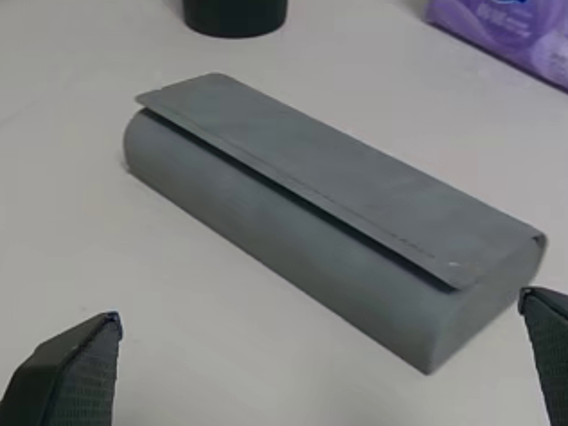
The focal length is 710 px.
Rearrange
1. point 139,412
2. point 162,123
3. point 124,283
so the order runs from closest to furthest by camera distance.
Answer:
1. point 139,412
2. point 124,283
3. point 162,123

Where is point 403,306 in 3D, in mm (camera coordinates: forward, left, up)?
(212, -36, -28)

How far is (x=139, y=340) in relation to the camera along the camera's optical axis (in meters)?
0.221

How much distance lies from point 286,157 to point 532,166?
4.66 inches

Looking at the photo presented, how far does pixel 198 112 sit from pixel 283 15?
169mm

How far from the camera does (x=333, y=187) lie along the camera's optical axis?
24.3 centimetres

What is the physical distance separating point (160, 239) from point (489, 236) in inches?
4.64

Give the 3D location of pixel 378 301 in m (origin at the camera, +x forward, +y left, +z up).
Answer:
(0.218, -0.029, -0.027)

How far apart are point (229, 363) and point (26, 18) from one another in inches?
11.87

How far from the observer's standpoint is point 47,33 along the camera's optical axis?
0.413 m

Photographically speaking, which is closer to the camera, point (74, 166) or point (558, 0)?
point (74, 166)

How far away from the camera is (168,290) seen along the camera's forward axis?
0.791 feet

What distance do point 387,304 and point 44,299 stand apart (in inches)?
4.53

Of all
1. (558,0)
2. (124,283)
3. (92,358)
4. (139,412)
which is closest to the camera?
(92,358)

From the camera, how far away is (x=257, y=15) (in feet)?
1.342

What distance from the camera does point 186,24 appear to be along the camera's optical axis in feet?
1.396

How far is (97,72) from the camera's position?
375 mm

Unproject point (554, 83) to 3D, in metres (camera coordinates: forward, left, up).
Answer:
(0.366, -0.136, 0.065)

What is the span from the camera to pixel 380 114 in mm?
344

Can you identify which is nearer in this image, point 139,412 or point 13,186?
point 139,412

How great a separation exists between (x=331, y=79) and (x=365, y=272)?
0.172 meters

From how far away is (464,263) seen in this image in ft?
0.698

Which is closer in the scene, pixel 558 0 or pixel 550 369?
pixel 550 369
